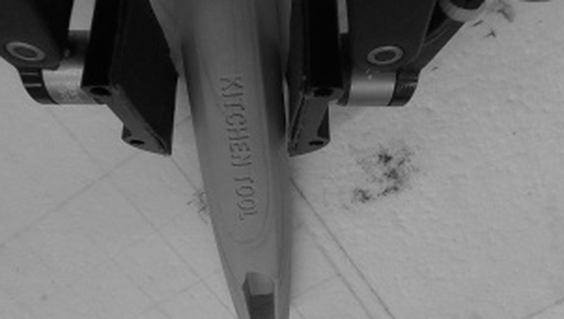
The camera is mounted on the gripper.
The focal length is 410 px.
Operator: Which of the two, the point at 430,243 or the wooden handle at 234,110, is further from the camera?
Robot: The point at 430,243
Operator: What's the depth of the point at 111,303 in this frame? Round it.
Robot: 14 cm
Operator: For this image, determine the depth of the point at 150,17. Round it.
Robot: 8 cm
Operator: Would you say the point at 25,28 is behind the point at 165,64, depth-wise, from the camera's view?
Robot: No
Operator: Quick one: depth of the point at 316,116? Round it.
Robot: 8 cm
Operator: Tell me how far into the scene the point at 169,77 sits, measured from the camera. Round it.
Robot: 9 cm
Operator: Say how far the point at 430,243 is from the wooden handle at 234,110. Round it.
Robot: 8 cm
